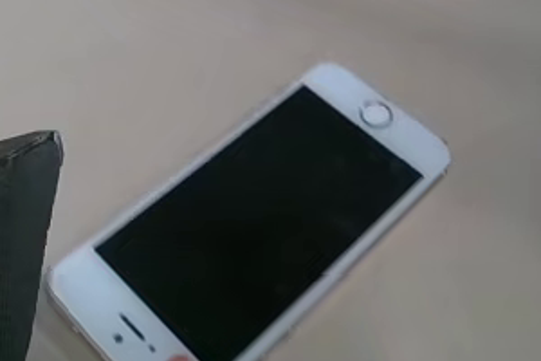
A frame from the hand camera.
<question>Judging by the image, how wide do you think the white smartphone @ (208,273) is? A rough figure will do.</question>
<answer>about 5 cm</answer>
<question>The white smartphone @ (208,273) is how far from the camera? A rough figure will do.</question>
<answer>about 19 cm</answer>
